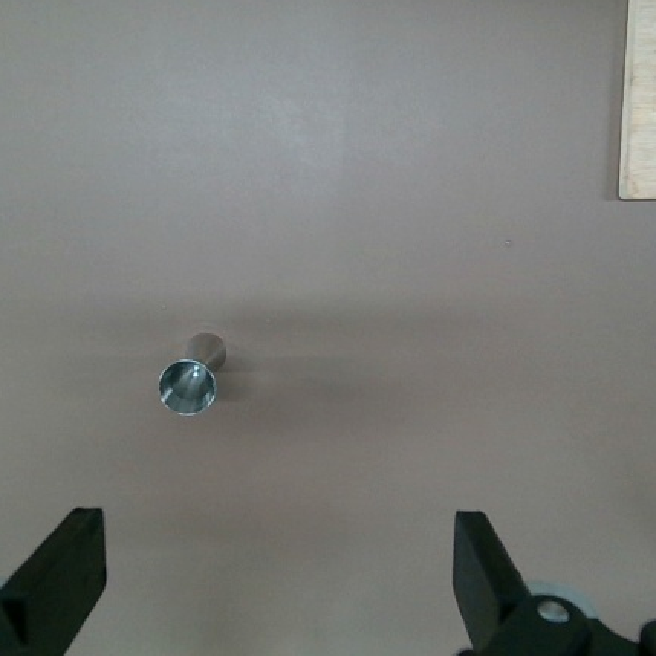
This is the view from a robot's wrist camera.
Measured sideways from the fingers, the position of the metal jigger at (190, 376) is 10.3 cm to the left.
Looking down the gripper's axis, the fingertips are behind the metal jigger at (190, 376) by 35.0 cm.
